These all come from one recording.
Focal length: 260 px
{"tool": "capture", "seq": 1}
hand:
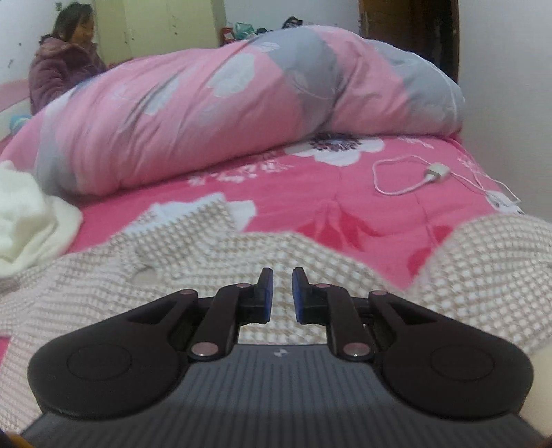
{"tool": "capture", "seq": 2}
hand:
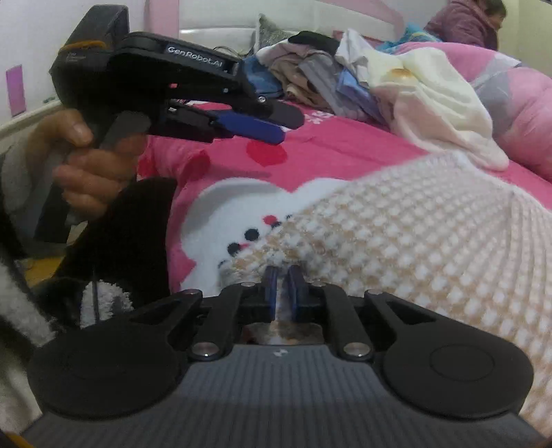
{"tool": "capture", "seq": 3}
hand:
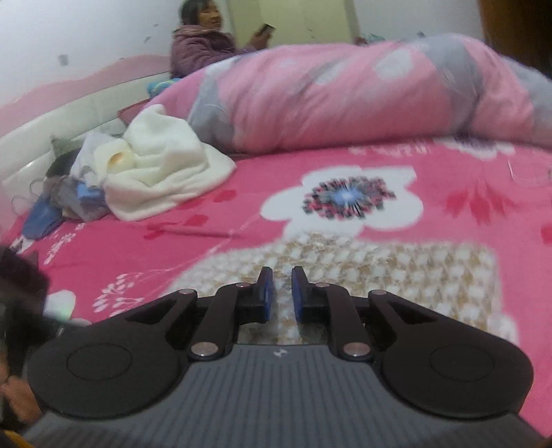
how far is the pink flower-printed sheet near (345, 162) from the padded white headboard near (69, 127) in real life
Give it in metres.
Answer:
The distance is about 1.410 m.
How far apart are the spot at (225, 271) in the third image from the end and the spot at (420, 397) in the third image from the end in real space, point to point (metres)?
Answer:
Straight line: 0.239 m.
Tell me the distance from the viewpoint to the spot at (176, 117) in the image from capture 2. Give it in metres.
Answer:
Somewhere near 0.176 m.
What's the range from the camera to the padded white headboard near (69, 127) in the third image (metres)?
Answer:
I'd say 0.968 m.
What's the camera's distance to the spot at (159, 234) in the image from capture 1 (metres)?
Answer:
It's roughly 0.301 m from the lens.
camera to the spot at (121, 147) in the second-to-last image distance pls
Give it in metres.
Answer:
Roughly 0.153 m from the viewpoint.
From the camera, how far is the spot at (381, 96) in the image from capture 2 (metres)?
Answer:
The camera is 0.426 m from the spot at (381, 96) in the image from capture 2.
